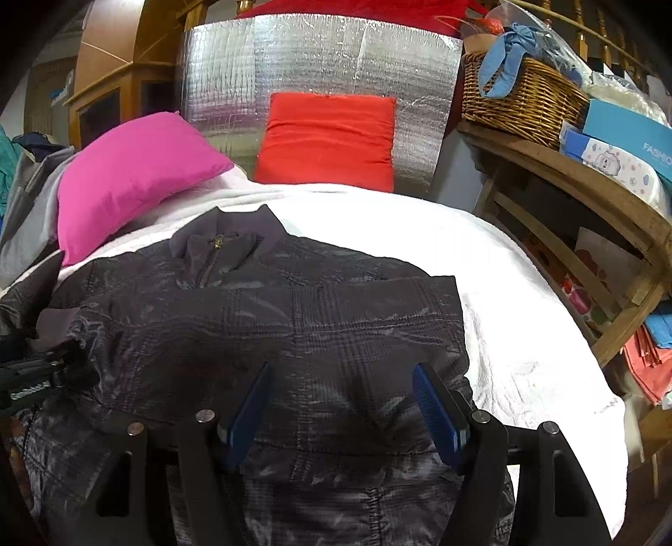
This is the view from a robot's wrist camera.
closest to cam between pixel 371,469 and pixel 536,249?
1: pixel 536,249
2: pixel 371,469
2
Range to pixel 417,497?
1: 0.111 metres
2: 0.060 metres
1
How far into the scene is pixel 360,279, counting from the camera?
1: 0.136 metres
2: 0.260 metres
2
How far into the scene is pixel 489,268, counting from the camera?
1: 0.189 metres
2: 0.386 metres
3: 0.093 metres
2
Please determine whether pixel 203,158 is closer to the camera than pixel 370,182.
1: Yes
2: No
1
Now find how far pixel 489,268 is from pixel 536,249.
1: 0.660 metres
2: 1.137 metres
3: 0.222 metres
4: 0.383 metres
1
